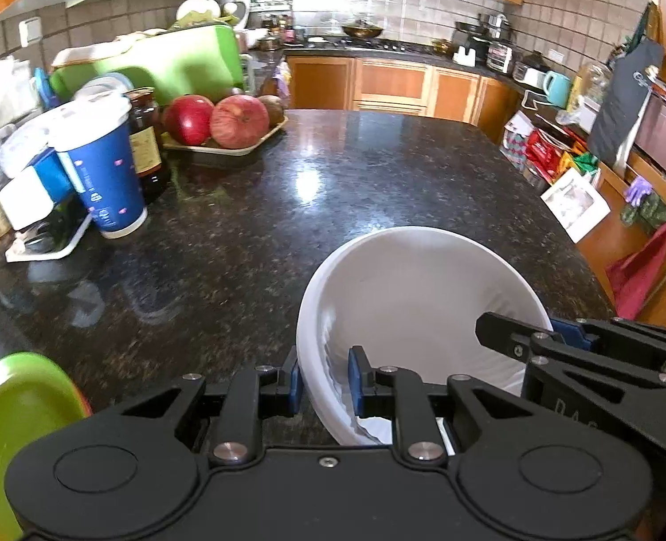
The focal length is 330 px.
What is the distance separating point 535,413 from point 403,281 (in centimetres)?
12.7

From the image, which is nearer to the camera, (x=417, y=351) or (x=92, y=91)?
(x=417, y=351)

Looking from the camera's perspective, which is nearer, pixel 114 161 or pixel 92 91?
pixel 114 161

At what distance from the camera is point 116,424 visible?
0.196 feet

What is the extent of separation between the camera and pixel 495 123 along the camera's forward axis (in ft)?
8.10

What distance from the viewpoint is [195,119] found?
16.21 inches

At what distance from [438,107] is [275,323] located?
2.72 m

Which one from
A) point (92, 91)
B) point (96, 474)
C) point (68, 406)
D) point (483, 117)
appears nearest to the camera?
point (96, 474)

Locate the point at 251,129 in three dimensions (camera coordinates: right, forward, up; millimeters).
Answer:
(-110, 413, 192)

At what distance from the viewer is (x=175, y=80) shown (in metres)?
0.52

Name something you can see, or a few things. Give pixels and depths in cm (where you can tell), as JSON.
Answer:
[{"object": "green cutting board", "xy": [180, 63], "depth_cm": 48.0}, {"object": "black granite counter", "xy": [327, 165], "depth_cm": 43.3}, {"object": "green plate", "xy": [12, 413]}, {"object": "white bowl", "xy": [415, 298], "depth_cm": 19.4}, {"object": "blue paper cup", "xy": [100, 174], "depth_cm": 25.7}, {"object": "dark jar", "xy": [147, 139], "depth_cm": 32.5}]

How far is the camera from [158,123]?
0.34 metres

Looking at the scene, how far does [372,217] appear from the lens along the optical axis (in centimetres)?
35.6

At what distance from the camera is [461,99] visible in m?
2.34

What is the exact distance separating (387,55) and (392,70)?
135 mm

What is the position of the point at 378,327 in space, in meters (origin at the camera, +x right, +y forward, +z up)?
(0.026, 0.187, -0.033)

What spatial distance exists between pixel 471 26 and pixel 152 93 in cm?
307.1

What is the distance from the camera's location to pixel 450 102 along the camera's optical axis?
236.9 cm
